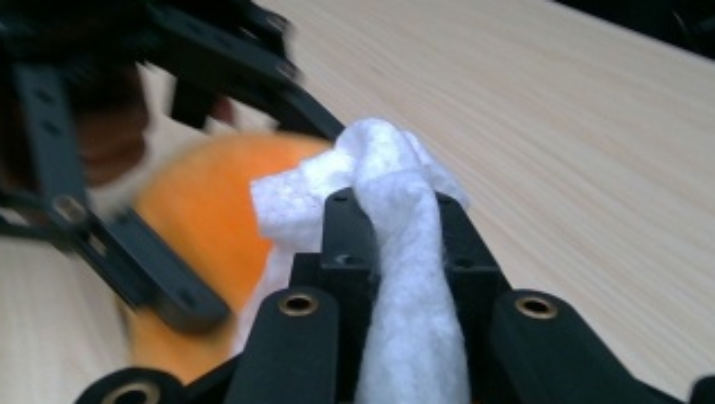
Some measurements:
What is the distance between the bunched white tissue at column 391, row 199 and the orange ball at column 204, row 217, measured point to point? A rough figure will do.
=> 6 cm.
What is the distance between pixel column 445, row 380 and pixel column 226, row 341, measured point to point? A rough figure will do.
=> 5 cm.
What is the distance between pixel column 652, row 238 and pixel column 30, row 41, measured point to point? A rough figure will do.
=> 30 cm.
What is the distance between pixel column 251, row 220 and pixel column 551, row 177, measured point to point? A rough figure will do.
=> 24 cm.
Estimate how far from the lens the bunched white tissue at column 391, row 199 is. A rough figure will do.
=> 9 cm.
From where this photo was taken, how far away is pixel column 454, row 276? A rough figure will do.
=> 8 cm.
